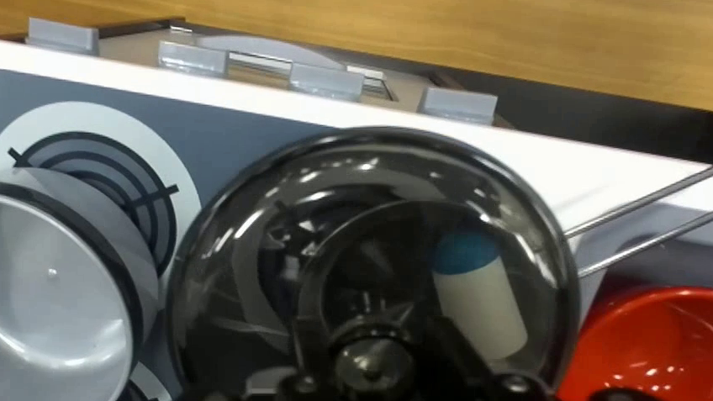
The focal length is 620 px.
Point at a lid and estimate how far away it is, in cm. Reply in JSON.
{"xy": [379, 228], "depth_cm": 15.8}
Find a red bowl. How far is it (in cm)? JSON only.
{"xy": [682, 343], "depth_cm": 34.5}
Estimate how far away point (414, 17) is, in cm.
71.4
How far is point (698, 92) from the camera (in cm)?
70.9
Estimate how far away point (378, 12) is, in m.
0.72
